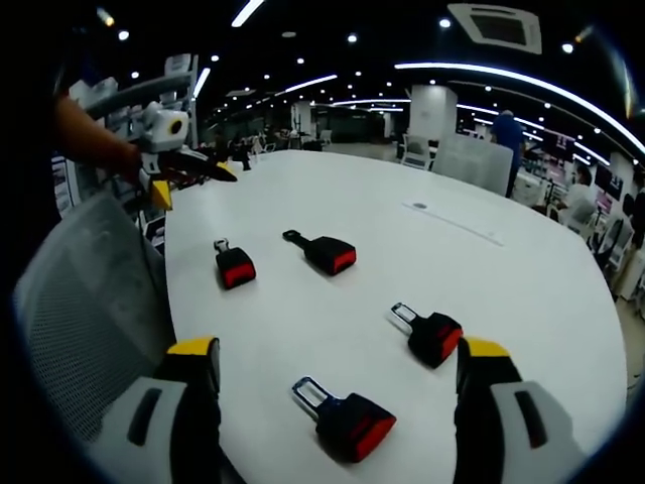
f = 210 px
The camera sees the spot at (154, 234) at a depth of 0.637m.
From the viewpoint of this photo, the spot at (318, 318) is 0.235m away.
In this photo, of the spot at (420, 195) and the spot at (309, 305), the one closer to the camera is the spot at (309, 305).
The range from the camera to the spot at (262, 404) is 0.144m.
